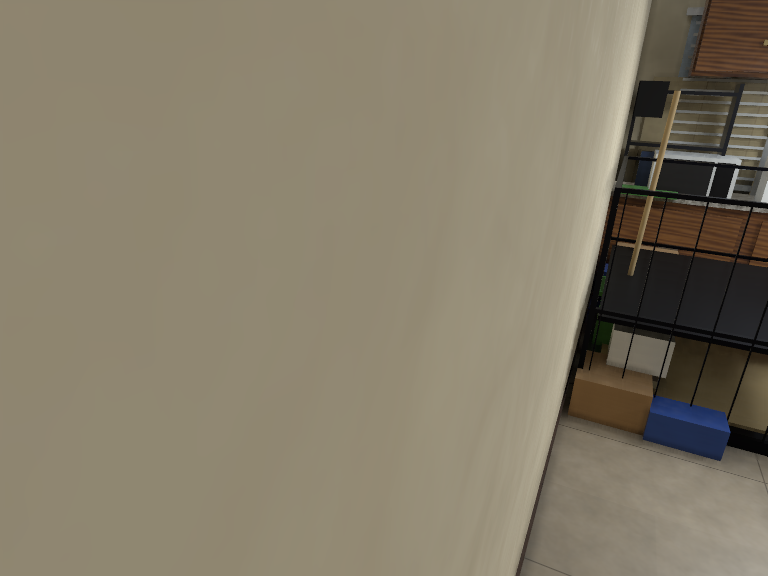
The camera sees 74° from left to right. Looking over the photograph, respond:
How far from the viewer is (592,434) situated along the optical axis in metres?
2.82

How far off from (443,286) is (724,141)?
16.875ft

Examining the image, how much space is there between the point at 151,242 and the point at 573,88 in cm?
71.9

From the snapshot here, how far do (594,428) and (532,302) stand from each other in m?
2.46

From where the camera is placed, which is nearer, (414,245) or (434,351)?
(414,245)

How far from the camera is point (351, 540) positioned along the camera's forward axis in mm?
251

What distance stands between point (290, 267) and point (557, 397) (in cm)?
241.6

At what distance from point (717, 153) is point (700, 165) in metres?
0.94

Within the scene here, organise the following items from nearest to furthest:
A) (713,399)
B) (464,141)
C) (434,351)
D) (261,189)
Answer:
(261,189), (464,141), (434,351), (713,399)

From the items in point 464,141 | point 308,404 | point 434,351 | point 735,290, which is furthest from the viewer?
point 735,290

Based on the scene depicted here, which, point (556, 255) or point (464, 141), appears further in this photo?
point (556, 255)

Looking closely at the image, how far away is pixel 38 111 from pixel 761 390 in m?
3.98

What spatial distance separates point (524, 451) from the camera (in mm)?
1163

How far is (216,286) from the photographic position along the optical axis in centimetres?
12.8

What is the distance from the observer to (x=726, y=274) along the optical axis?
3.71 meters

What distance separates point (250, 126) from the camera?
12.8cm

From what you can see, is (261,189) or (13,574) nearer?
(13,574)

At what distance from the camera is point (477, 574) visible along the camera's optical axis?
2.555 feet

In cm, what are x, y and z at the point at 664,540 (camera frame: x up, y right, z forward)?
(-107.1, 118.9, 215.5)

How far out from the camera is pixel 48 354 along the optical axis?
9.1 centimetres

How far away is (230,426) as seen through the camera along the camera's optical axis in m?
0.14

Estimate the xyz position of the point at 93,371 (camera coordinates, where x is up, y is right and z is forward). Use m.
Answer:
(-0.016, -0.057, 0.100)

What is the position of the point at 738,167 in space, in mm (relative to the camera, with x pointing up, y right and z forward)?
(904, 2660, 3814)
